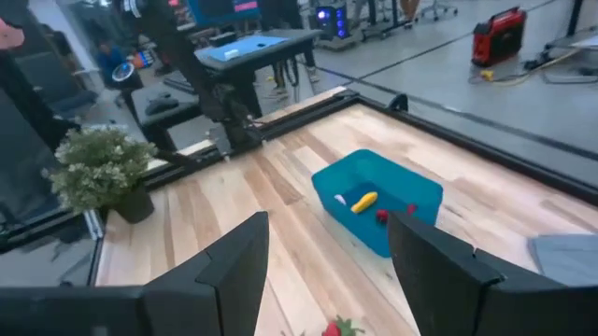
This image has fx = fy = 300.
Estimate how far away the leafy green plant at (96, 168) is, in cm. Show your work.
Actual size ≈ 17.0 cm
Edge pixels: (74, 211), (118, 128)
Size in pixels = sqrt((118 - 74)^2 + (211 - 128)^2) = 94 px
Distance from the camera = focal length * actual size / size in pixels = 300 * 17.0 / 94 = 54.3 cm
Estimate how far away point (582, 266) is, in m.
0.348
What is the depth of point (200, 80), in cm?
67.2
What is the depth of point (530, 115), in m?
2.209
